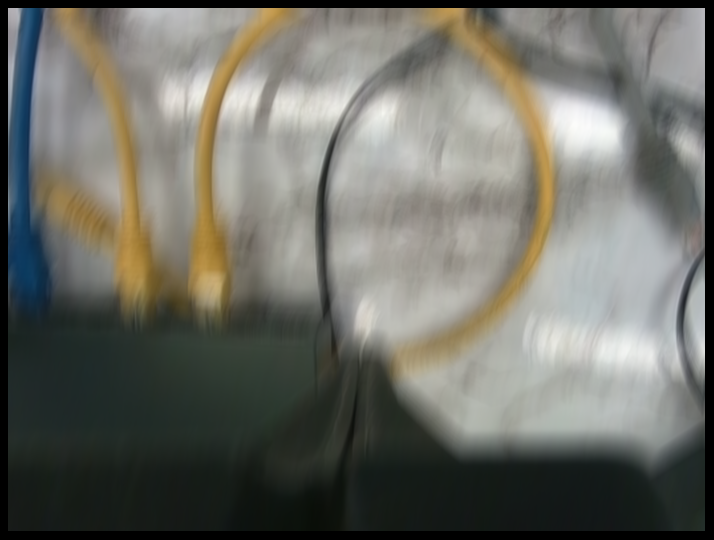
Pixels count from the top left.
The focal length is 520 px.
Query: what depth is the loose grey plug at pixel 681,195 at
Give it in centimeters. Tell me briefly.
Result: Approximately 16.1 centimeters.
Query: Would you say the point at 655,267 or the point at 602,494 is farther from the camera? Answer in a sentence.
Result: My answer is the point at 655,267.
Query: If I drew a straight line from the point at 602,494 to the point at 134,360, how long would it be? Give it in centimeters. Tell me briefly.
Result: Close to 18.5 centimeters.
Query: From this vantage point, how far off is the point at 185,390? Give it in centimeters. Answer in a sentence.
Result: It's 18.7 centimeters away.
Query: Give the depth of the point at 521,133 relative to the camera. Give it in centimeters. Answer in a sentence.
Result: It's about 18.0 centimeters away.
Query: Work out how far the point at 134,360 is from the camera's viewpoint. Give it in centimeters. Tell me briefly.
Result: Estimated at 18.9 centimeters.
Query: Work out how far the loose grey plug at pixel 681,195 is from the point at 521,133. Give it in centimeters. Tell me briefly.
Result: About 5.6 centimeters, straight-line.
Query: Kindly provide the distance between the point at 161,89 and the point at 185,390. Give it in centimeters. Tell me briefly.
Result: About 11.2 centimeters apart.
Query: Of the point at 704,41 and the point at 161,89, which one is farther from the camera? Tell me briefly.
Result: Farther: the point at 161,89
